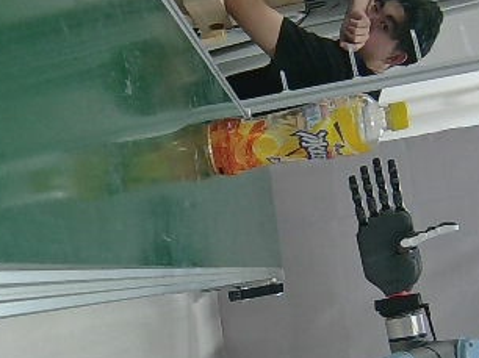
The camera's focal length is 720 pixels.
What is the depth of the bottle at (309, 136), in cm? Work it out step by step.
Actual size: about 6.2 cm
Edge pixels: (304, 105), (313, 159)
Size in pixels = sqrt((313 - 304)^2 + (159 - 105)^2) = 55 px
Depth = focal length * actual size / size in pixels = 720 * 6.2 / 55 = 81.2 cm
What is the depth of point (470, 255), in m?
1.666
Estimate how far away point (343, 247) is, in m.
1.706
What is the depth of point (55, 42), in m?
0.371
